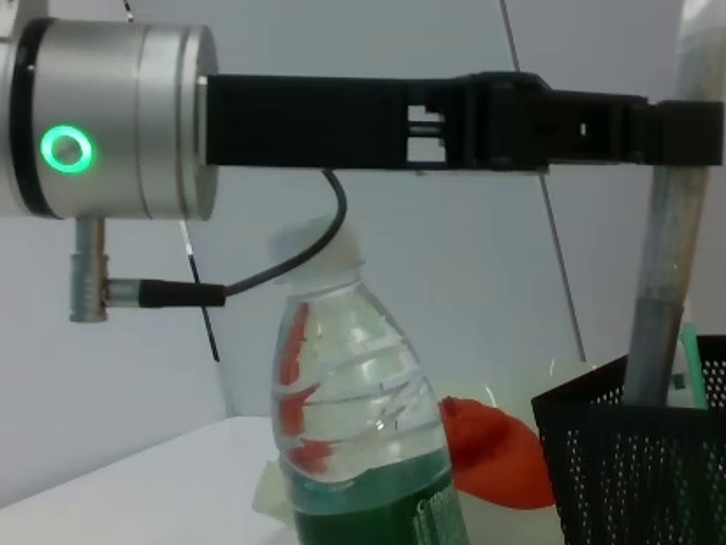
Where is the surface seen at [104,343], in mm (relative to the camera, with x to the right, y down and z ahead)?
(-212, 58, 880)

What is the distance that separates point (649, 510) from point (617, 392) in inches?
2.21

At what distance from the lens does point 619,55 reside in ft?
1.873

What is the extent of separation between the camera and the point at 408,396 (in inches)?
14.32

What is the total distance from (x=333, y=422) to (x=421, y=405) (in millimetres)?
32

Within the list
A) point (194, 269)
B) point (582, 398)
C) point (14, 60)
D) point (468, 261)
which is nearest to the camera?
point (14, 60)

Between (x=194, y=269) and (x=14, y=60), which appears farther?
(x=194, y=269)

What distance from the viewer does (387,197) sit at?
733 mm

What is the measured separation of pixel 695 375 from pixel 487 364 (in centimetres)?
35.2

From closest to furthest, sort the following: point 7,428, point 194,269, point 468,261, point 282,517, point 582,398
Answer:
point 582,398
point 282,517
point 468,261
point 7,428
point 194,269

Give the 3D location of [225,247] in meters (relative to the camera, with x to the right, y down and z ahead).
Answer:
(-0.115, -0.021, 0.892)

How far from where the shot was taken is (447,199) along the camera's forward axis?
691mm

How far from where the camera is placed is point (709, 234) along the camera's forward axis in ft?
1.842

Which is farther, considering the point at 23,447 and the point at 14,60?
the point at 23,447

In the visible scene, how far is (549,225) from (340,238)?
29.9cm

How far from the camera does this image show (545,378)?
23.31 inches

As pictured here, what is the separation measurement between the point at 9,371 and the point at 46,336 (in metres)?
0.039

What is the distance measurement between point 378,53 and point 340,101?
1.414 feet

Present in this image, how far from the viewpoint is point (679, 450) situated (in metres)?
0.292

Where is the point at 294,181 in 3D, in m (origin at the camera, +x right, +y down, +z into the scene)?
(-0.052, -0.069, 0.803)

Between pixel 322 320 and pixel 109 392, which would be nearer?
pixel 322 320

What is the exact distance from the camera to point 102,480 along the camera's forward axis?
0.826 meters

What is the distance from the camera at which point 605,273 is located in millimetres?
616
